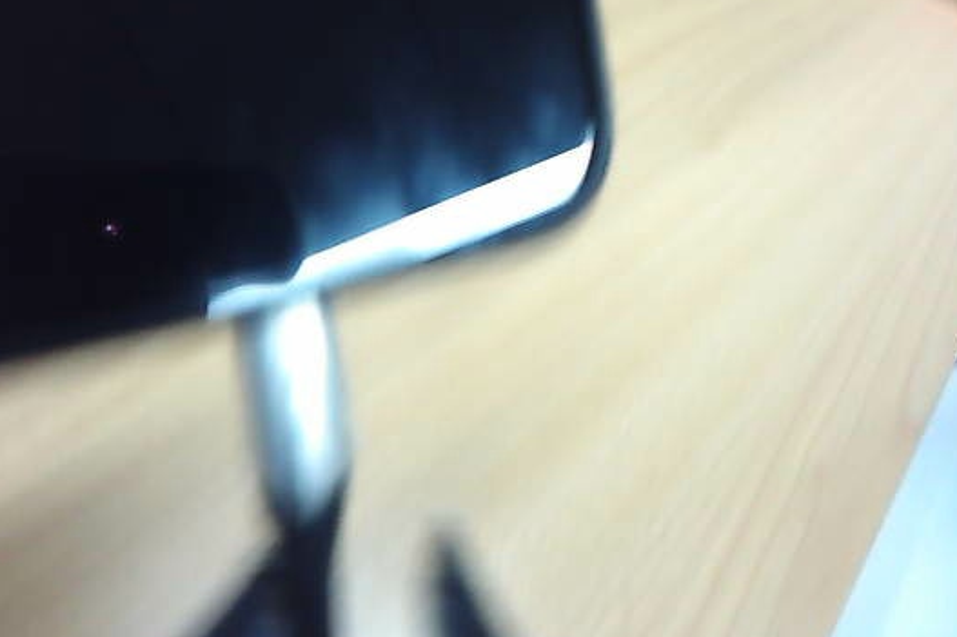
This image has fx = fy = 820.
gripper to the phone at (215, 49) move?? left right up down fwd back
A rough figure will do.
11 millimetres left; 57 millimetres up; 5 millimetres forward

